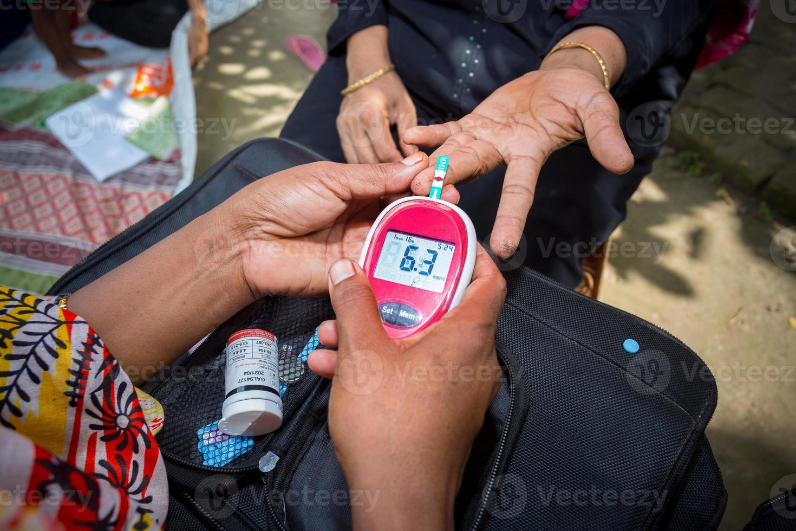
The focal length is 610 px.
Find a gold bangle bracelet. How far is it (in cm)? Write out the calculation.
Pixel: (588, 49)
Opposite edges: (556, 45), (609, 75)
Size in pixels = sqrt((609 - 556)^2 + (75 - 45)^2) = 61 px
Real size ≈ 4.7 cm
Distance = focal length * real size / size in pixels = 610 * 4.7 / 61 = 47.0 cm
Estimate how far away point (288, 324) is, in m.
0.42
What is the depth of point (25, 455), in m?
0.28
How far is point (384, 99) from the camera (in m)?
0.55
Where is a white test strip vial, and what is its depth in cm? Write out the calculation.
Pixel: (252, 384)
Opposite edges: (249, 434), (254, 328)
Size in pixels = sqrt((254 - 249)^2 + (434 - 328)^2) = 106 px
Real size ≈ 6.4 cm
Distance = focal length * real size / size in pixels = 610 * 6.4 / 106 = 36.8 cm
